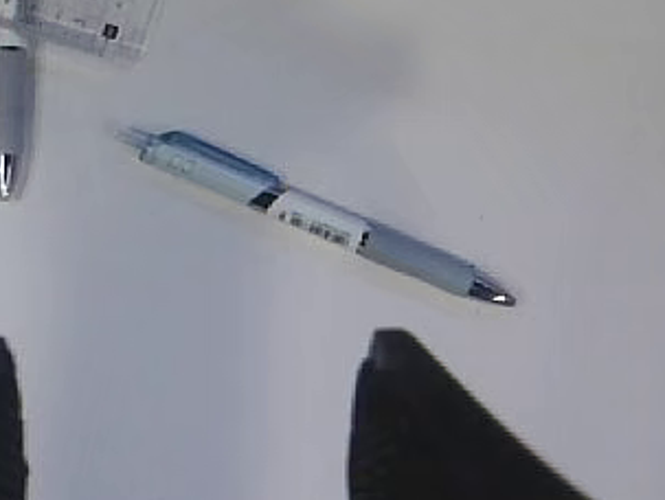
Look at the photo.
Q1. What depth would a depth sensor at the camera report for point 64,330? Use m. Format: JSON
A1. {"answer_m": 0.373}

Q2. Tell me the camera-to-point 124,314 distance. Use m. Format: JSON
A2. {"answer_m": 0.376}

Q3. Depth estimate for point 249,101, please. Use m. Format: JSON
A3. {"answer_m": 0.388}

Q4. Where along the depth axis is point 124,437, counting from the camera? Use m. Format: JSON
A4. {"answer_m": 0.372}

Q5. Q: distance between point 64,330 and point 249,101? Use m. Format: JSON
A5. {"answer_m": 0.105}

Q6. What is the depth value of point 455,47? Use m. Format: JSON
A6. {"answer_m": 0.396}

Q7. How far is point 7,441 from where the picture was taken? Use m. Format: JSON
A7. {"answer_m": 0.107}

